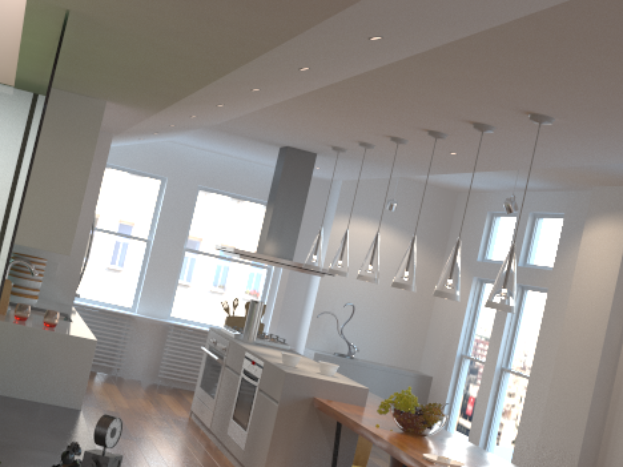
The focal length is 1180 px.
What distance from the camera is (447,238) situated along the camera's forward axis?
12767mm

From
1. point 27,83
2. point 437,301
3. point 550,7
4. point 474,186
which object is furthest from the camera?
point 437,301

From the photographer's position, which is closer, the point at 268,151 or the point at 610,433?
the point at 610,433

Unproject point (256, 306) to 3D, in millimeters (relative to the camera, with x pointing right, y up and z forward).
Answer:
(-454, -601, 9721)

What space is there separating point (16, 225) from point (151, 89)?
79.9 inches

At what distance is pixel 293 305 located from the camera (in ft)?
42.1

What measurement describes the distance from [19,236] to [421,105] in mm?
2606

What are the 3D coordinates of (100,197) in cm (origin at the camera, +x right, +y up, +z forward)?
(-223, 38, 1248)

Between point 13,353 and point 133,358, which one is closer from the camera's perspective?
point 13,353

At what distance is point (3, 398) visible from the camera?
709 cm

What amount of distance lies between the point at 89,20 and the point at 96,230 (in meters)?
8.07

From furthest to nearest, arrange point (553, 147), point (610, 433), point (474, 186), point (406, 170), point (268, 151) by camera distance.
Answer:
point (474, 186) > point (268, 151) > point (406, 170) > point (610, 433) > point (553, 147)

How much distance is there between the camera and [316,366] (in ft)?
29.2

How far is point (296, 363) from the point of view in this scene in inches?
330

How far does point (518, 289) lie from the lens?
36.0ft

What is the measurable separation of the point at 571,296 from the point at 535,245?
53.8 inches

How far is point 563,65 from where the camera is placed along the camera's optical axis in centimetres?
463

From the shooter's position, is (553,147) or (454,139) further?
(454,139)

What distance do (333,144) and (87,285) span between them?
14.1 ft

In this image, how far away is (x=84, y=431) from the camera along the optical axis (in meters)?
6.60

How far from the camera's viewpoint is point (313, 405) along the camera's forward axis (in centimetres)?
793

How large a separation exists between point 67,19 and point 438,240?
8.72 meters

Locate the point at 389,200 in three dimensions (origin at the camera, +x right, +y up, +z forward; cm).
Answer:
(78, 33, 1182)
